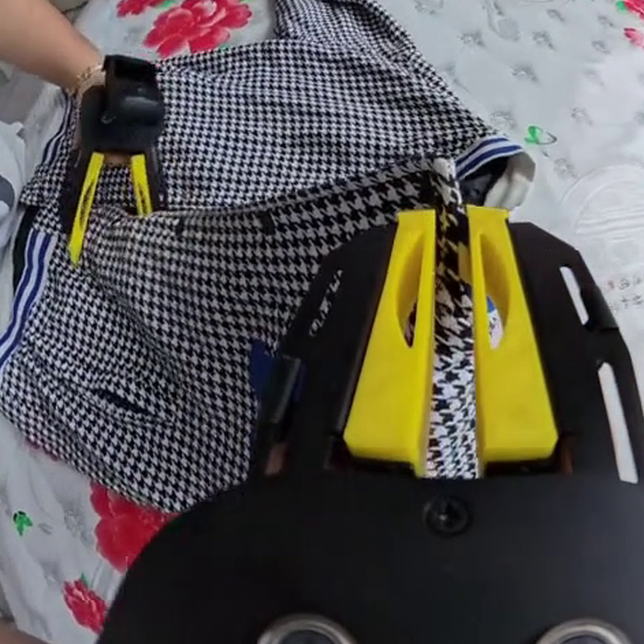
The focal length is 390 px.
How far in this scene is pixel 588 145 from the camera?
0.40 metres

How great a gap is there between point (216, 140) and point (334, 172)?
0.15 m

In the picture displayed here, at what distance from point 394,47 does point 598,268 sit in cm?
41.4

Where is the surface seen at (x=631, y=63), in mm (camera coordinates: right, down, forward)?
(535, -444, 426)

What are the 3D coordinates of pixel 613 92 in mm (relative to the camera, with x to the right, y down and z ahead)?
(456, -355, 419)

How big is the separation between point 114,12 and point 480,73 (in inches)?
27.43

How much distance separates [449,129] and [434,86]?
77 mm

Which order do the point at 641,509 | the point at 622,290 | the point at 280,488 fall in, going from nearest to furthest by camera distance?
1. the point at 641,509
2. the point at 280,488
3. the point at 622,290

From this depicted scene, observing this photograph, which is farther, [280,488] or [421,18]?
[421,18]

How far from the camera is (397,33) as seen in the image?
1.440 feet

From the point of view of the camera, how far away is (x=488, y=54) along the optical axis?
1.486 ft

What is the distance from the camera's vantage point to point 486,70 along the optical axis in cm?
44.6

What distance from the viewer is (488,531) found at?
0.162 feet

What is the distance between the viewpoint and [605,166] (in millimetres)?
396

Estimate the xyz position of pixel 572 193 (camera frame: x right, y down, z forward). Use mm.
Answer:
(309, -151, 394)

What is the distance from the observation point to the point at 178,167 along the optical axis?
0.42 m

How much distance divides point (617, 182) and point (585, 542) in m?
0.54

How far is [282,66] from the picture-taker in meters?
0.44

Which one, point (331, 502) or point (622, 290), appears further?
point (622, 290)

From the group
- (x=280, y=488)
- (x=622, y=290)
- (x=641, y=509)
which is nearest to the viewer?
(x=641, y=509)

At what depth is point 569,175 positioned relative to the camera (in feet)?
1.31

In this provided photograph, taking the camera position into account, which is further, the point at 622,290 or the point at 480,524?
the point at 622,290

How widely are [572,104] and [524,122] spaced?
0.342 feet
